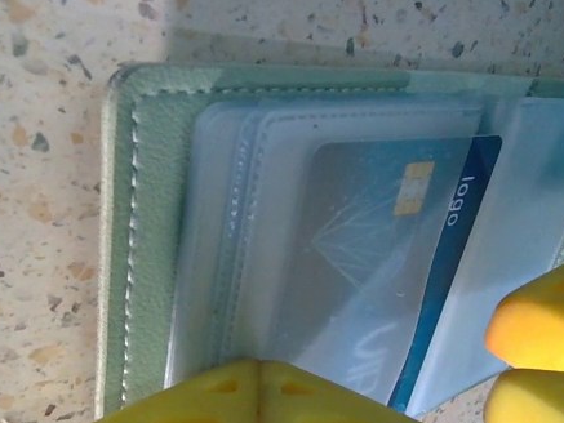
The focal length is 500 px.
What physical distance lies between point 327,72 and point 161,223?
0.04 metres

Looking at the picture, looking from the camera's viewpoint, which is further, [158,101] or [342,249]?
[342,249]

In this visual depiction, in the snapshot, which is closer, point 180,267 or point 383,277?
point 180,267

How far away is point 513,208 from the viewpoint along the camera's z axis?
0.438ft

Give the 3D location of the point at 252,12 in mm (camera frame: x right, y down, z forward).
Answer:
(-4, -30, 74)

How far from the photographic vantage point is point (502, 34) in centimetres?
11.3

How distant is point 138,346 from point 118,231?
0.071 ft

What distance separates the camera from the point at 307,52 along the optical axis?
0.272ft

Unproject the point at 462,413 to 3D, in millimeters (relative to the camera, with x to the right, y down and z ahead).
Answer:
(69, 77, 196)

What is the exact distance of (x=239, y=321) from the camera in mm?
87

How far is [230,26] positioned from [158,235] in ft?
0.11

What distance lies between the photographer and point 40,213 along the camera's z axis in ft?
0.22

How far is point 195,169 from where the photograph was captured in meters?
0.07

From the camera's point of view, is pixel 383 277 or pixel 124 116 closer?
pixel 124 116

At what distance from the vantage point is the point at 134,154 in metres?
0.07

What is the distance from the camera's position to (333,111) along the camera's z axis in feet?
0.27

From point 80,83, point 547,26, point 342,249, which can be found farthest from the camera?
point 547,26

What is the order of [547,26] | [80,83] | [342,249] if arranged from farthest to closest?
[547,26] → [342,249] → [80,83]

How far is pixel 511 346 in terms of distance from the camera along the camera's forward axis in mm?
121

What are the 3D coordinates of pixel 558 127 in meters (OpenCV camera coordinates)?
(0.070, -0.022, 0.131)

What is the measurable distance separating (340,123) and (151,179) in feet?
0.10

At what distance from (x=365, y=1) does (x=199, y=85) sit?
0.04 metres

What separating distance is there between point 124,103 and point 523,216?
0.12 metres
